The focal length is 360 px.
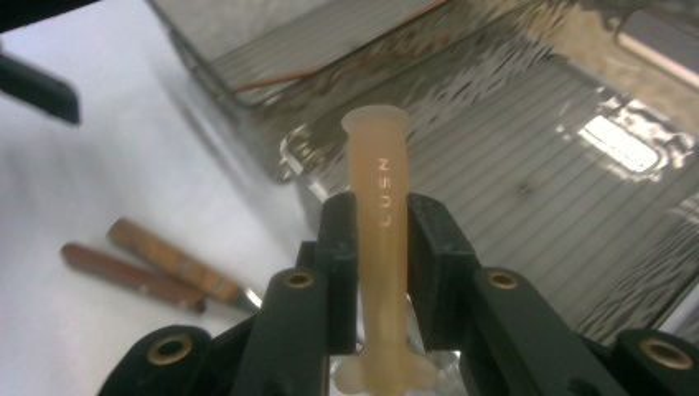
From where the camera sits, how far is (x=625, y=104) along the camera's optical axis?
271 millimetres

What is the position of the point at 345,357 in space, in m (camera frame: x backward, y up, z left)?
(-0.083, -0.037, 0.001)

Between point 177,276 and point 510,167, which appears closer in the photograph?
point 177,276

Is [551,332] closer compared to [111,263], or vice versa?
[551,332]

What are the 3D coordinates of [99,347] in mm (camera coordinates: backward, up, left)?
(-200, -84, 140)

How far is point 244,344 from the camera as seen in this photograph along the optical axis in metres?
0.064

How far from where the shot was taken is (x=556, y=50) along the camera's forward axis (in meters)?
0.298

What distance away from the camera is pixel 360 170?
8.7 centimetres

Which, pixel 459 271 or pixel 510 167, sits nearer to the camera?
pixel 459 271

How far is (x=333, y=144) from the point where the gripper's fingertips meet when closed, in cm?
8.9

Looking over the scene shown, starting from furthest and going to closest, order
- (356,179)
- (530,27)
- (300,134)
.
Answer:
(530,27) → (300,134) → (356,179)

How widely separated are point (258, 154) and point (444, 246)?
18.9 cm

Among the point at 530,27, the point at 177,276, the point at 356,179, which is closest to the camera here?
the point at 356,179

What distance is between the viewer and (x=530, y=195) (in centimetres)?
23.6

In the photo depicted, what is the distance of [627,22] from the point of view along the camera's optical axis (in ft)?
0.821

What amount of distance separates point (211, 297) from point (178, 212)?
7.3cm

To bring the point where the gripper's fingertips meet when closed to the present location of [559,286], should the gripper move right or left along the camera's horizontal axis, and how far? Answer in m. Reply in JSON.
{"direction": "right", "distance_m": 0.114}

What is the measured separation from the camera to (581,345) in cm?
5.2

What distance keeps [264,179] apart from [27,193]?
0.556 ft

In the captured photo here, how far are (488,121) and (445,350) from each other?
0.747 ft

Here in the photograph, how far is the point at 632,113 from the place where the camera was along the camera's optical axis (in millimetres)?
267

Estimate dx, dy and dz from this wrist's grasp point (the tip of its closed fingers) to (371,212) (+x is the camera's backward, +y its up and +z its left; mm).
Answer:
(28, 3, 3)

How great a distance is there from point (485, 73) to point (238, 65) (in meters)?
0.202

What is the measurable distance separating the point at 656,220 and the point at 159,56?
403 mm

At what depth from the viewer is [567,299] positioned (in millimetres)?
203

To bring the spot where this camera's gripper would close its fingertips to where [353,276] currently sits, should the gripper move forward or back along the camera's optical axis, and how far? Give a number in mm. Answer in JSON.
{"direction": "back", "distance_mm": 40}

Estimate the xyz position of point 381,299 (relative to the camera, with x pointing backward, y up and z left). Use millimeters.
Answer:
(-82, -23, -8)
